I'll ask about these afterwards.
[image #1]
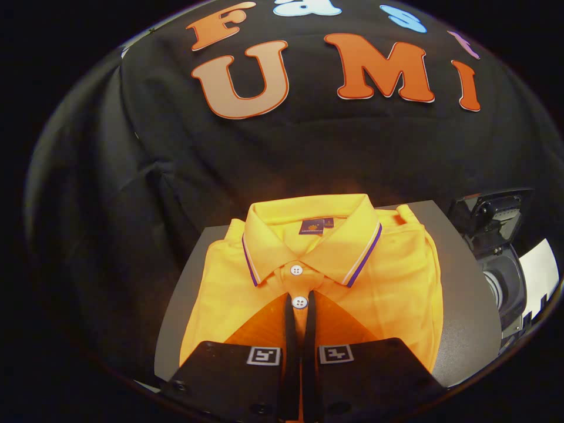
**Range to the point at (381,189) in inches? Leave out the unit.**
26.7

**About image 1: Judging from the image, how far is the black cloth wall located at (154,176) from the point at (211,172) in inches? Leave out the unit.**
9.2

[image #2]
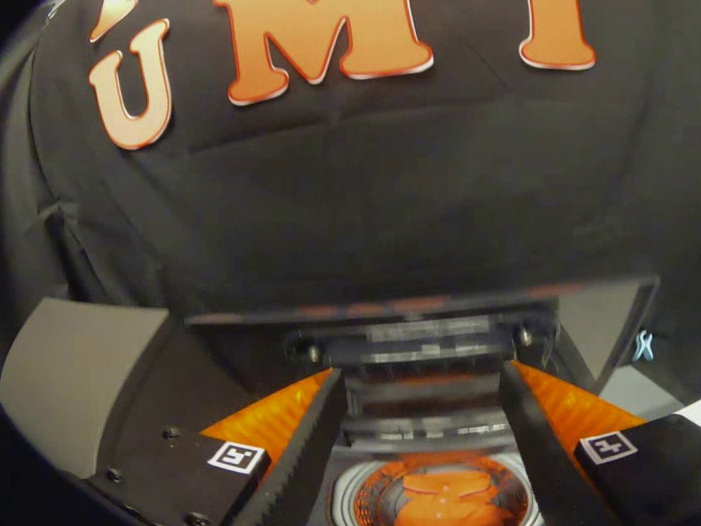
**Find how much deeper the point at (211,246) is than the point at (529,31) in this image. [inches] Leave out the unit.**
16.1

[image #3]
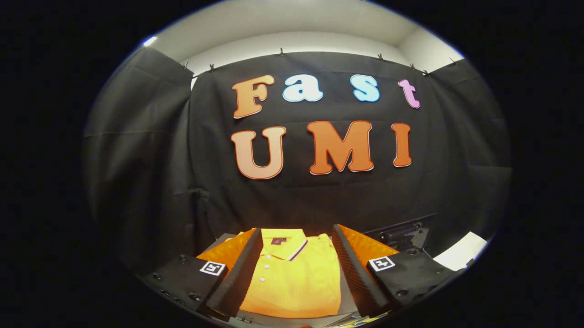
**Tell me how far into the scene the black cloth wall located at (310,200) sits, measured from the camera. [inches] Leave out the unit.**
31.8

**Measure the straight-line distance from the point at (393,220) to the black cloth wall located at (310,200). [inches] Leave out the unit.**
25.2

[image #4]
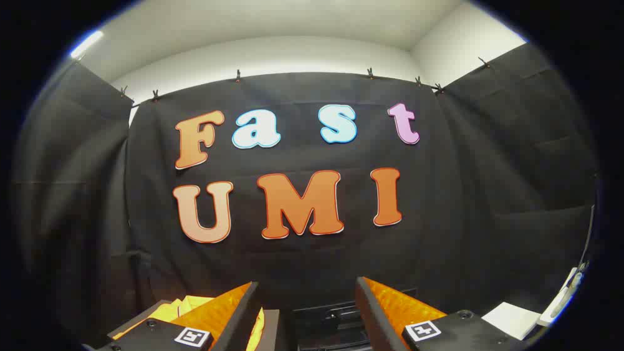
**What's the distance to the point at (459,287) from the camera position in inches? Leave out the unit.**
34.9

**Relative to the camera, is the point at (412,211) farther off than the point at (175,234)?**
Yes.

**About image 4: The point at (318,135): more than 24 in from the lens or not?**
Yes.

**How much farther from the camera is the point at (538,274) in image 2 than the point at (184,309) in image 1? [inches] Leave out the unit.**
20.6

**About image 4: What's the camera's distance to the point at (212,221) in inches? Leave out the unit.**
32.5

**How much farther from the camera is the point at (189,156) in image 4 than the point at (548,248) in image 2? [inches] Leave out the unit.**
9.0

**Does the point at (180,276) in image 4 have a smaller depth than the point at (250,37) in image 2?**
No.

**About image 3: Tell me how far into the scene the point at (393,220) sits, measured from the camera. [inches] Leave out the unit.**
31.2

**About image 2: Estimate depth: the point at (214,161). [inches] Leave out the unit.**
24.1

